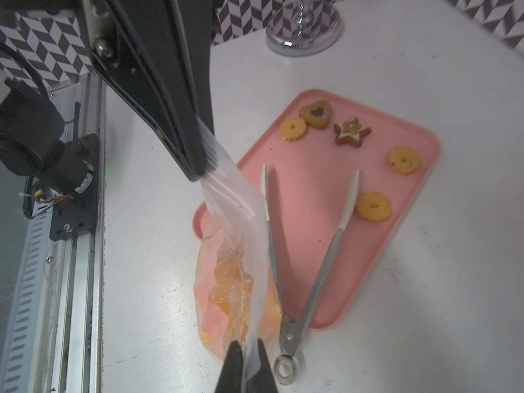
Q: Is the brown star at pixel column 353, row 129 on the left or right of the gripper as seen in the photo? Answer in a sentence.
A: In this image, the brown star at pixel column 353, row 129 sits on the gripper's right.
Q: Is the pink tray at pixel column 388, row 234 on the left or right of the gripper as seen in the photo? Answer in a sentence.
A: In this image, the pink tray at pixel column 388, row 234 sits on the gripper's right.
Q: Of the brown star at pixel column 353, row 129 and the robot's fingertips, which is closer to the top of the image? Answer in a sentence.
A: The brown star at pixel column 353, row 129 is nearer the top of the image than the robot's fingertips.
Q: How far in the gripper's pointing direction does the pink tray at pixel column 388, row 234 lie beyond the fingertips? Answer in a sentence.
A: Along the tool axis, the pink tray at pixel column 388, row 234 sits beyond the tool tip by 7.3 inches.
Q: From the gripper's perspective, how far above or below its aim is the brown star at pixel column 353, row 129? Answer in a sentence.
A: In the gripper frame, the brown star at pixel column 353, row 129's up/down displacement from the approach line is 1.7 inches up.
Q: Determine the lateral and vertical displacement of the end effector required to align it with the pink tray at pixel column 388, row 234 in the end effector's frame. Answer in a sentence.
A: The alignment correction needed for the pink tray at pixel column 388, row 234 in the gripper's frame is 7.2 inches right and 2.1 inches down.
